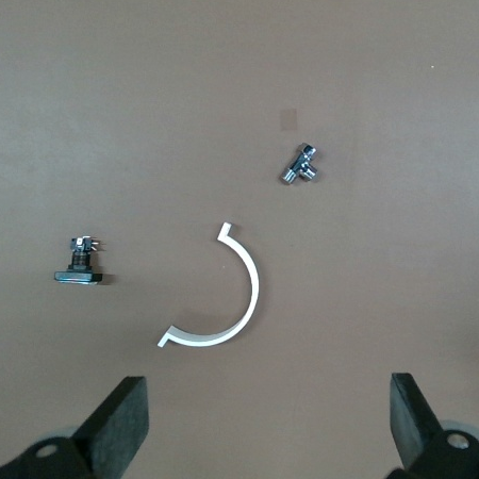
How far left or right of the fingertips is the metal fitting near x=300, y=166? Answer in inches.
0.6 inches right to line up with the metal fitting near x=300, y=166.
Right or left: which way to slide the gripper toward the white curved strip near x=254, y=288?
Left, no doubt.
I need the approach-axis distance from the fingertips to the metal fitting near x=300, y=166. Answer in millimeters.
Approx. 411 millimeters.
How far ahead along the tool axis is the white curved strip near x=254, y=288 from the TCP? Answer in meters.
Still 0.410 meters.
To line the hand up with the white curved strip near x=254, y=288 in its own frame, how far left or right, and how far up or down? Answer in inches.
To line the gripper up with the white curved strip near x=254, y=288 in its own frame, it should move 1.9 inches left and 2.3 inches down.
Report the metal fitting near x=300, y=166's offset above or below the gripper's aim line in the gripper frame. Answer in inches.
In the gripper's own frame, the vertical correction needed to align with the metal fitting near x=300, y=166 is 4.4 inches up.
